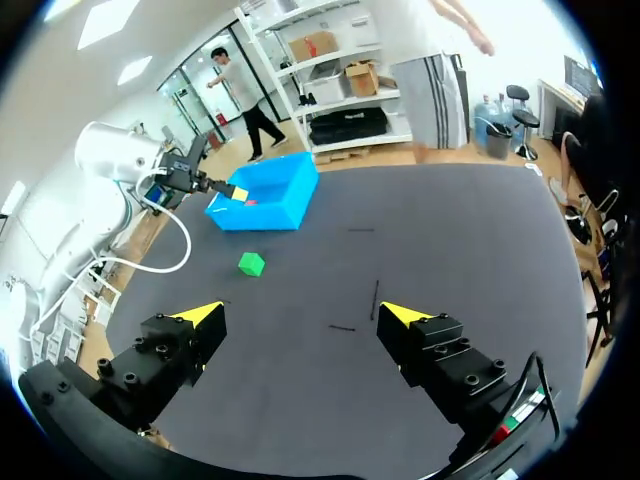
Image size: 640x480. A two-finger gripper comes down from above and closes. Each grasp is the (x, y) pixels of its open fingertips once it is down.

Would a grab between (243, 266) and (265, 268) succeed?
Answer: Yes

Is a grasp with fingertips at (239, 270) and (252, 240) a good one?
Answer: No

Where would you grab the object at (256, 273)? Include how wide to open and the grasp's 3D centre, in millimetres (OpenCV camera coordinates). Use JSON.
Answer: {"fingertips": [[244, 283], [258, 251]], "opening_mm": 71, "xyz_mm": [-105, 62, 375]}

